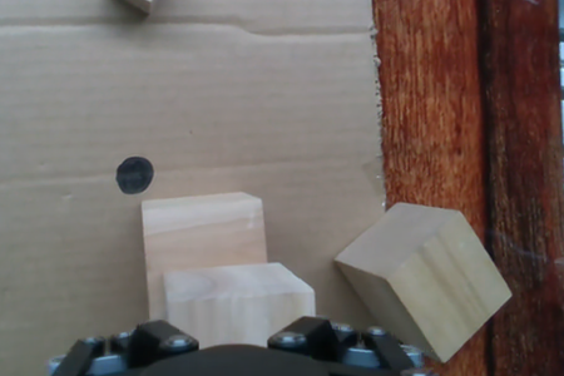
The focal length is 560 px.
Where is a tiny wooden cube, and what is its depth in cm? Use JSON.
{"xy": [419, 268], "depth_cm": 30.3}
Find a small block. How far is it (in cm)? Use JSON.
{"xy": [235, 303], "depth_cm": 22.4}
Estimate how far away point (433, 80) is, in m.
0.373
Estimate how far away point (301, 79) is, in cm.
35.1
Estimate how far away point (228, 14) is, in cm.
34.1
